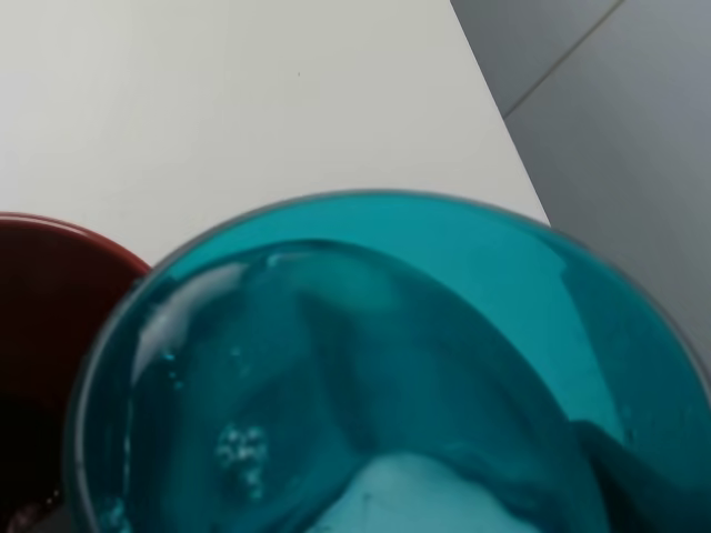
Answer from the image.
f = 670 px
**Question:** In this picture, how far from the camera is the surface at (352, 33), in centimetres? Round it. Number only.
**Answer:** 41

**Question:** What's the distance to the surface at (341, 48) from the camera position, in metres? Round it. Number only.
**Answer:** 0.40

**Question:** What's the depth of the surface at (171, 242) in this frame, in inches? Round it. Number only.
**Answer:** 11

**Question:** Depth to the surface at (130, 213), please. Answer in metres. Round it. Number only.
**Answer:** 0.27

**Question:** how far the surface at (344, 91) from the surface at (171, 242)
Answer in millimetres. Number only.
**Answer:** 153

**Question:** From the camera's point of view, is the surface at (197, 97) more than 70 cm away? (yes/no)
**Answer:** no

